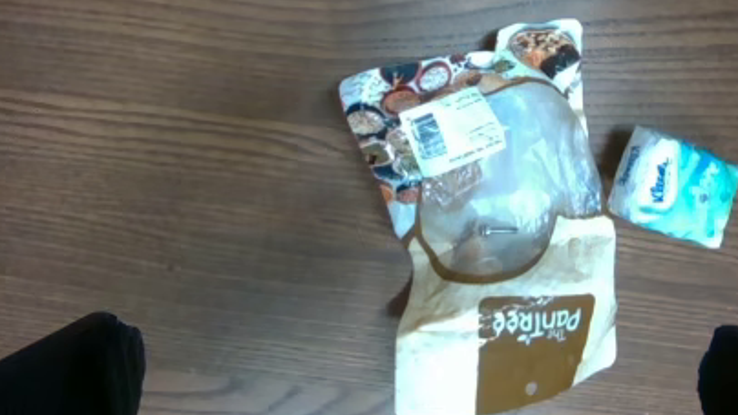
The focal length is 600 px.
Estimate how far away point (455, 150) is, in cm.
31.8
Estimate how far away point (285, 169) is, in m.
0.363
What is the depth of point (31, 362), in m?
0.074
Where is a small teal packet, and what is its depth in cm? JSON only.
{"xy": [676, 185], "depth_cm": 33.3}
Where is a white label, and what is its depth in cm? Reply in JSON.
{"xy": [453, 128], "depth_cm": 31.6}
